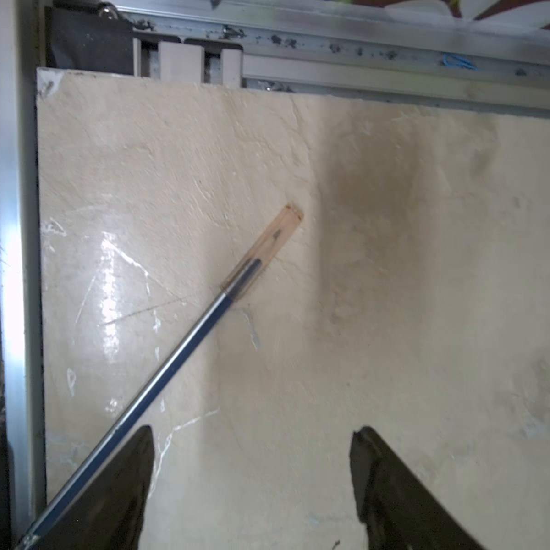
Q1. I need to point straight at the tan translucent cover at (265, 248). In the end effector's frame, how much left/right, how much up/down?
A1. Right: 0.5 cm / up: 3.2 cm.

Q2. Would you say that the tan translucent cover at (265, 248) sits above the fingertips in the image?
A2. Yes.

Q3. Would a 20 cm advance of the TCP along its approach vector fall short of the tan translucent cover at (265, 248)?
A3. No.

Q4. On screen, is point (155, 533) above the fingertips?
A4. No.

